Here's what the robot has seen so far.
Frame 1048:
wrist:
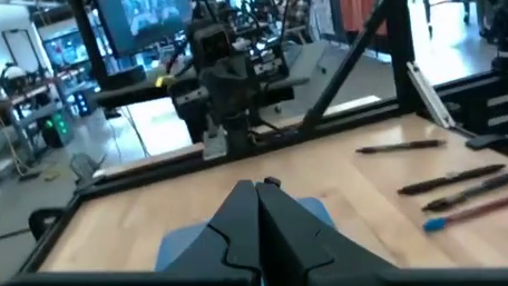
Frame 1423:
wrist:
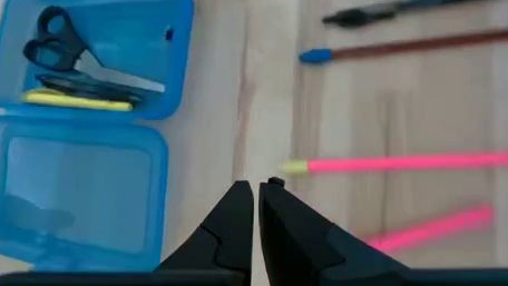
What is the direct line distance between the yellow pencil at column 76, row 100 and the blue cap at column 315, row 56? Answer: around 0.23 m
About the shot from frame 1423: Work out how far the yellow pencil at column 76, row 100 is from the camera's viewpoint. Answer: around 0.34 m
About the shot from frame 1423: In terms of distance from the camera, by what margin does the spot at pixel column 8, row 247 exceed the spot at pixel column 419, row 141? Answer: around 0.06 m
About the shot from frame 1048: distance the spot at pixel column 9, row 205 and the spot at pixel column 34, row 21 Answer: around 2.68 m
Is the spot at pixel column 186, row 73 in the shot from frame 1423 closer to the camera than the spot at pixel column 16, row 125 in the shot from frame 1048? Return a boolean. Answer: true
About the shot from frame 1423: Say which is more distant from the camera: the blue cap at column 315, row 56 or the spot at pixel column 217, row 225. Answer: the blue cap at column 315, row 56
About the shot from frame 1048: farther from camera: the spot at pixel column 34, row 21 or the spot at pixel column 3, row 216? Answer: the spot at pixel column 34, row 21
